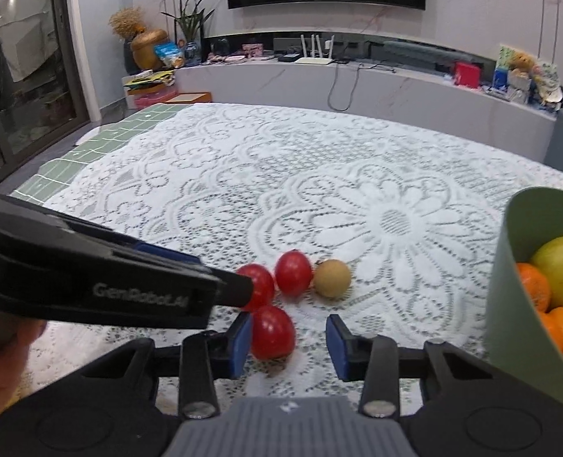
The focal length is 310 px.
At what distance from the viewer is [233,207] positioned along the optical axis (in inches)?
11.82

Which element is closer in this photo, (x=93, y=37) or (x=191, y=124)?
(x=191, y=124)

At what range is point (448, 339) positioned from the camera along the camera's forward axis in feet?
0.567

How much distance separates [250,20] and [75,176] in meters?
1.878

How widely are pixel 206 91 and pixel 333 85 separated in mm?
886

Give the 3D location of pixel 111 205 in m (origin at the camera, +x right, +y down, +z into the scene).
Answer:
(-0.200, -0.029, 0.324)

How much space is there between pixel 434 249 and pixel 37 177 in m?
0.626

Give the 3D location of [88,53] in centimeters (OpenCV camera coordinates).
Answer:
(-168.3, -156.1, 197.9)

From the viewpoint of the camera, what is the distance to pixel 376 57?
1607mm

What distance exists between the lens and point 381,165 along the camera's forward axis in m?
0.357

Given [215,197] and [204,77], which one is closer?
[215,197]

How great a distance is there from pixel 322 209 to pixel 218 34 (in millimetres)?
2185

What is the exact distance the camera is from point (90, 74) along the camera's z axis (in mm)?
2086

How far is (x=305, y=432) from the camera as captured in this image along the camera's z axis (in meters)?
0.047

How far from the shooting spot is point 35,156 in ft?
6.611

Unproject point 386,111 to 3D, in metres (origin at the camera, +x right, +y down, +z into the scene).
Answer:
(0.561, -0.639, 1.513)

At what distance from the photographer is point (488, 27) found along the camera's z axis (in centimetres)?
113.4

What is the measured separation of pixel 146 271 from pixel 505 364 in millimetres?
166

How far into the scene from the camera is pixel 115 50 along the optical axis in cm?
215.5

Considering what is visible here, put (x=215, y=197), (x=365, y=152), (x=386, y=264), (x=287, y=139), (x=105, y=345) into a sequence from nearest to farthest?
(x=105, y=345) → (x=386, y=264) → (x=215, y=197) → (x=365, y=152) → (x=287, y=139)

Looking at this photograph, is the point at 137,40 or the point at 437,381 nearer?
the point at 437,381

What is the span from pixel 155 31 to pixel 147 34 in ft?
0.207

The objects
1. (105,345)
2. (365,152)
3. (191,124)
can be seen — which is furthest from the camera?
(191,124)
